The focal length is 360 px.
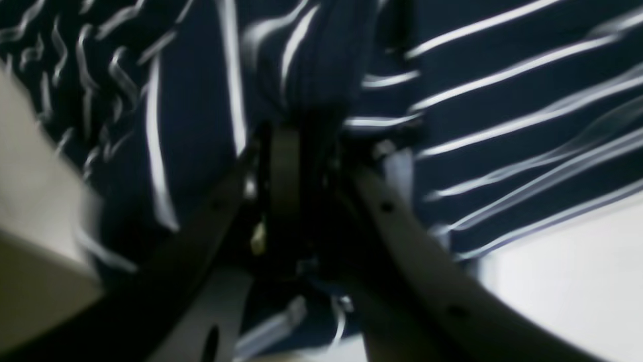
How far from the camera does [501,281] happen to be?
0.827 ft

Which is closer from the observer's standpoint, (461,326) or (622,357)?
(461,326)

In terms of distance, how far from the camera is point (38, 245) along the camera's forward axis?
314 millimetres

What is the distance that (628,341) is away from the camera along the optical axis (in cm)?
25.3

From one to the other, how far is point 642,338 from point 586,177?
0.14 metres

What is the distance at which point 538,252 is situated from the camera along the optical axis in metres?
0.24

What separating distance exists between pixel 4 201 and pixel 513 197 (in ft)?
1.33

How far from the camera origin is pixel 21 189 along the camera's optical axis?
30.2 centimetres

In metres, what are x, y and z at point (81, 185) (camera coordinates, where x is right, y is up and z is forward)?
(-0.199, -0.004, 0.290)

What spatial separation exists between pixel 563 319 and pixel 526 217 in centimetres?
9.4

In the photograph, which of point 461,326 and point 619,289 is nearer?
point 461,326

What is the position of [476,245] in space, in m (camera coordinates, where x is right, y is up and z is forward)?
(0.092, -0.038, 0.222)

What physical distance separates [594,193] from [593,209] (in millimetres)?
15

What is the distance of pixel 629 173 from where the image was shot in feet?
0.66

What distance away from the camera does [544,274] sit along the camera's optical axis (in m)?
0.25

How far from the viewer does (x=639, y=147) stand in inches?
7.76

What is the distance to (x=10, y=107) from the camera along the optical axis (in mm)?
283

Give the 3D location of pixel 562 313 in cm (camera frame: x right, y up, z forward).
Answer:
(16.3, -9.0, 25.4)

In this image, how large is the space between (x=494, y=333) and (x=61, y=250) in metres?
0.37

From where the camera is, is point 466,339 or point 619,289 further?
point 619,289
